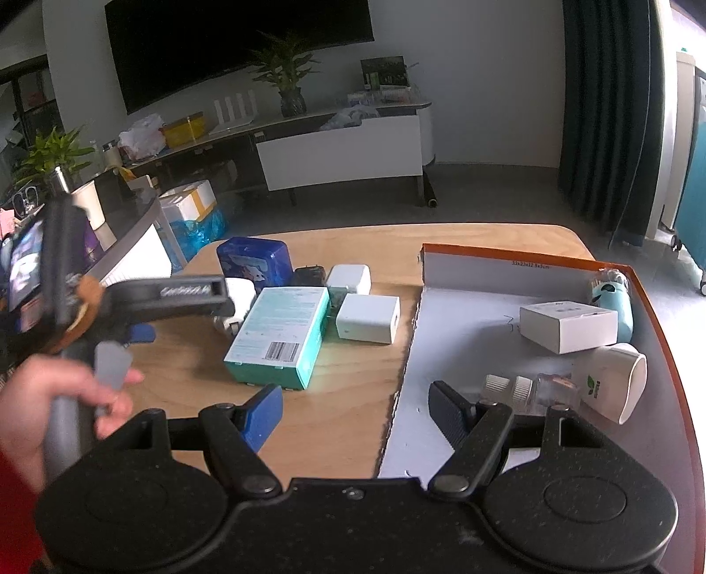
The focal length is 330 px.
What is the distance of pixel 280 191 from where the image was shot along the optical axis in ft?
5.316

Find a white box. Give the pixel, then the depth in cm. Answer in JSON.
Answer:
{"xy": [569, 325], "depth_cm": 19.1}

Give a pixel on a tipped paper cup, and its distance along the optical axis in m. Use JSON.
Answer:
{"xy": [613, 382], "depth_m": 0.165}

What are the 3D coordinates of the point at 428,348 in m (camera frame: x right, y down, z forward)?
(0.062, 0.033, 0.274)

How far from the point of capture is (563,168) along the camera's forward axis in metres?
1.208

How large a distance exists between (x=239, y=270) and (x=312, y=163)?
0.915 meters

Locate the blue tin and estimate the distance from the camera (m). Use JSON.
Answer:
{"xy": [256, 261], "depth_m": 0.332}

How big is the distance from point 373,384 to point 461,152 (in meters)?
1.506

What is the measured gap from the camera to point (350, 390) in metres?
0.257

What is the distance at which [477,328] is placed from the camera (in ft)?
0.920

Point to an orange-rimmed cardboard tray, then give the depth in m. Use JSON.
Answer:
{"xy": [508, 258], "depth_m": 0.284}

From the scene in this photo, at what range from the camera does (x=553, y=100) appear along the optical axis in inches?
43.90

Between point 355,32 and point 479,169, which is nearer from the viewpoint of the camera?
point 355,32

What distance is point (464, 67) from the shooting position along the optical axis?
43.81 inches

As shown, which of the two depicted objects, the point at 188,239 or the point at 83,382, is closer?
the point at 83,382

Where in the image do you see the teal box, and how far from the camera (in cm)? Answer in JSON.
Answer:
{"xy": [283, 336], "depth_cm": 27.1}

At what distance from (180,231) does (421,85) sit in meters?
1.208

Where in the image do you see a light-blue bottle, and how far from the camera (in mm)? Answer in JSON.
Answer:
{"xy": [616, 303], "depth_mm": 218}

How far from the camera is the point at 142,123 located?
1.159 metres

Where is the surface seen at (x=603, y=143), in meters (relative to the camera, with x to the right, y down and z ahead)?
(0.920, -0.615, 0.843)

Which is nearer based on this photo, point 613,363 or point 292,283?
point 613,363

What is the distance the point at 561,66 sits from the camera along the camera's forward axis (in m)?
0.977

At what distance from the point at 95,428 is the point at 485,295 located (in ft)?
1.126
